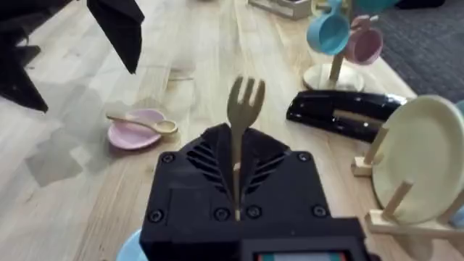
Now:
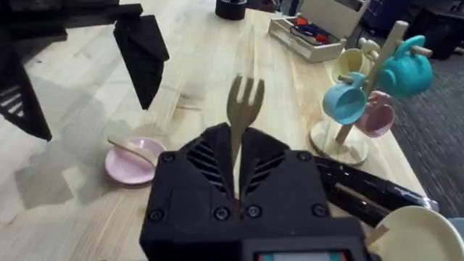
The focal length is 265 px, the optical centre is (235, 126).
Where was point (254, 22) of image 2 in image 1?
out of view
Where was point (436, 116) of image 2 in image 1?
[441, 62]
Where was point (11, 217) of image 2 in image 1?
[28, 196]
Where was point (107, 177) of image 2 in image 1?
[112, 147]
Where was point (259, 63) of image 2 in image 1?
[244, 30]
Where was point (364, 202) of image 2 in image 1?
[365, 124]
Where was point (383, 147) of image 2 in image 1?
[378, 76]
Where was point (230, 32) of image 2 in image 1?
[211, 10]
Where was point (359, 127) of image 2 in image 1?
[350, 58]
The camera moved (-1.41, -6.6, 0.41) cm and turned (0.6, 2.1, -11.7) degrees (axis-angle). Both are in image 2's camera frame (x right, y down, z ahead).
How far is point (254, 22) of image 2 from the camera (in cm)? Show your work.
Match in image 1: out of view, so can't triangulate
Depth by eye ≈ 81.6 cm
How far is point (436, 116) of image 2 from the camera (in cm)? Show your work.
Match in image 1: (441, 62)
Lens distortion: small
Corrected for the turn = (441, 62) rotated by (-0.6, -2.1, 11.7) degrees = (434, 107)
Disparity in y = 107 - 116 = -9 px, too small to triangulate
Depth by eye ≈ 204.4 cm
